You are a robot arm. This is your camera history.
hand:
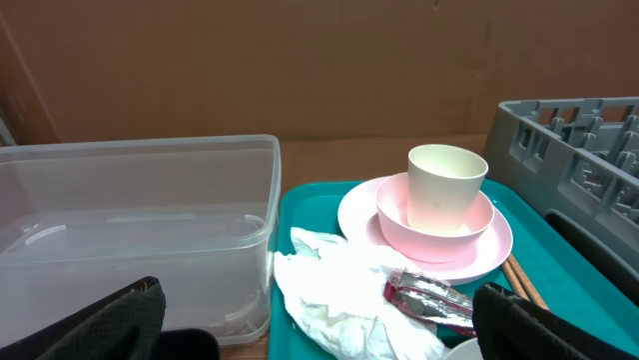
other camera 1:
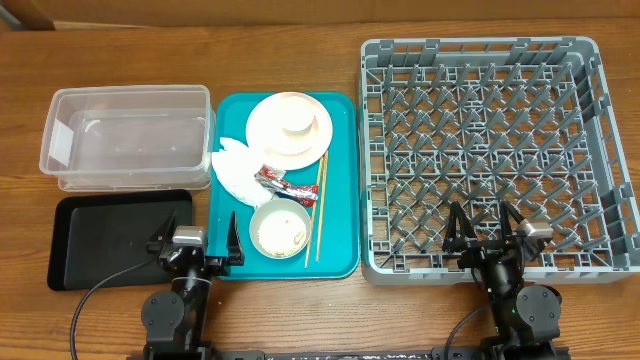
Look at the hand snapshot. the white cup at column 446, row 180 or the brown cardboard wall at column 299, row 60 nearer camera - the white cup
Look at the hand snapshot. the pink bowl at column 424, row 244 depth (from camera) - 302 millimetres
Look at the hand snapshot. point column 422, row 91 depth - 586 millimetres
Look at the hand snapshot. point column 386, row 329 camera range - 231 millimetres
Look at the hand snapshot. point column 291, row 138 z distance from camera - 623 millimetres
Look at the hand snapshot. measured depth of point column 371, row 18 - 523 millimetres
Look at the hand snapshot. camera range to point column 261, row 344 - 261 millimetres
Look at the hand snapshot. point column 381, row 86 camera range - 579 millimetres
